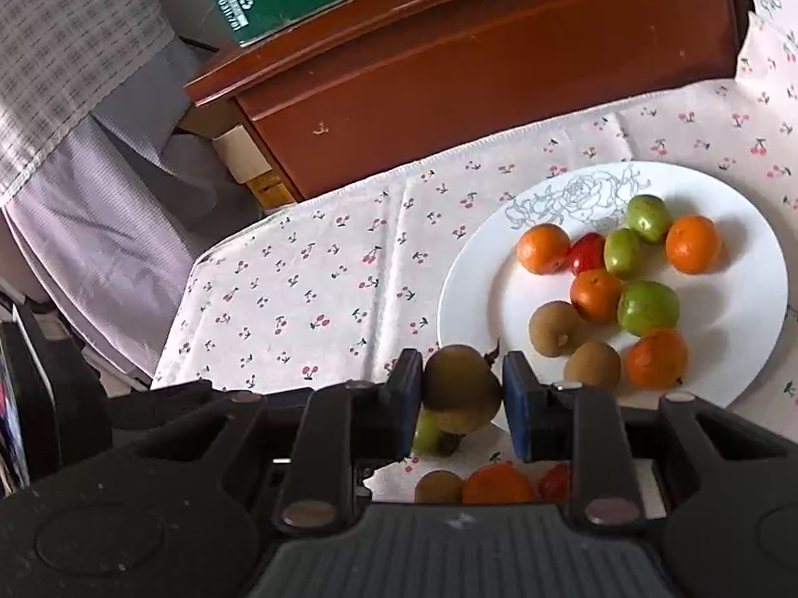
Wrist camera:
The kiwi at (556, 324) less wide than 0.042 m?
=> Yes.
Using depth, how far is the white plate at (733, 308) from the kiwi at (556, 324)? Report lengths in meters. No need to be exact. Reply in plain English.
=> Roughly 0.10 m.
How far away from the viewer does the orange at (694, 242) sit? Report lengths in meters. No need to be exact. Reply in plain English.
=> The camera is 0.26 m from the orange at (694, 242).
